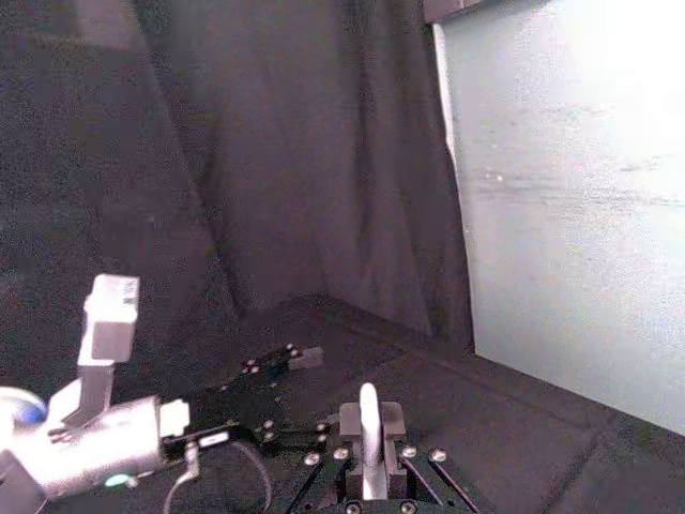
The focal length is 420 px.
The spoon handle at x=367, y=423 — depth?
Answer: It's 14.6 cm away.
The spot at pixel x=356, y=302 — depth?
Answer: It's 93.8 cm away.
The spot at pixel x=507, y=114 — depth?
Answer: It's 74.5 cm away.
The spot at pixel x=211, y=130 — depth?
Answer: It's 72.8 cm away.
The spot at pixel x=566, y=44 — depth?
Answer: It's 63.4 cm away.
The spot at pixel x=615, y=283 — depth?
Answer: It's 69.1 cm away.
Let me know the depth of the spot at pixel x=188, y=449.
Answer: About 33.6 cm from the camera.
